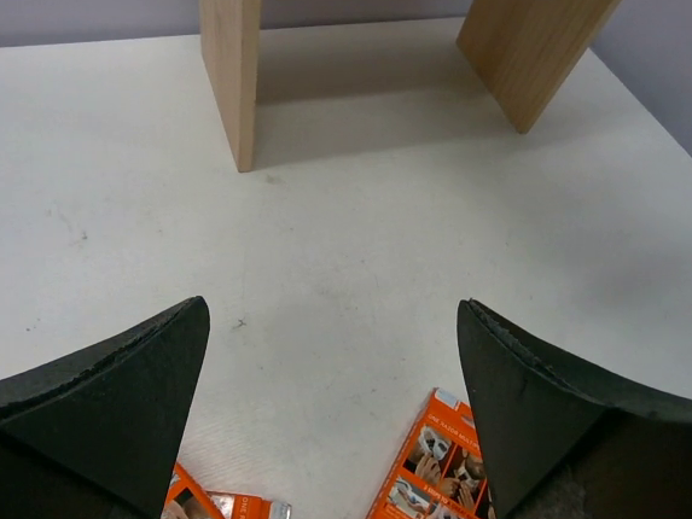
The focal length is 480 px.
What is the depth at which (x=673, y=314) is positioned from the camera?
1.738ft

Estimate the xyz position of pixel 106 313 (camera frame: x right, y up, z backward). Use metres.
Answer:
(-0.205, -0.046, -0.407)

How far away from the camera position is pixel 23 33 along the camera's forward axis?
1.753 ft

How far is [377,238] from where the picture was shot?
50.4cm

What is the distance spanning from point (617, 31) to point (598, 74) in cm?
11.6

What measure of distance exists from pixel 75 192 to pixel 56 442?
0.456 metres

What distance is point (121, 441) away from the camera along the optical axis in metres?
0.093

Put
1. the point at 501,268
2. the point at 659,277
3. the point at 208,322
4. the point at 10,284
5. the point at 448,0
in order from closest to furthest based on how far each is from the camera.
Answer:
the point at 208,322
the point at 10,284
the point at 501,268
the point at 659,277
the point at 448,0

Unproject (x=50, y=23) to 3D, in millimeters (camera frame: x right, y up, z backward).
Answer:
(-338, 270, -536)

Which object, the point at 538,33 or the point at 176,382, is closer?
the point at 176,382

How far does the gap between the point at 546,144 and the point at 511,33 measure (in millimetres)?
153

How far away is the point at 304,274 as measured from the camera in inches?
18.29

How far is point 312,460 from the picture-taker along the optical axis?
38.0 centimetres

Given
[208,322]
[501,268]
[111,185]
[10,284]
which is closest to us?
[208,322]

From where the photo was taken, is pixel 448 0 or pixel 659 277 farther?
pixel 448 0

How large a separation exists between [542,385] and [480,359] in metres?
0.040

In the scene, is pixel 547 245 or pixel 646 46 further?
pixel 646 46

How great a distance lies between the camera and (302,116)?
0.573 m

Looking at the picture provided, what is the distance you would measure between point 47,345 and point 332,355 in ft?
0.771

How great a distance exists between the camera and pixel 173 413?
0.393ft

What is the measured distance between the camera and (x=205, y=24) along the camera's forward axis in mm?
520

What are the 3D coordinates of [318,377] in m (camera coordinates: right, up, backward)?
(-0.024, -0.103, -0.416)

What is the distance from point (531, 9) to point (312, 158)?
0.330 metres
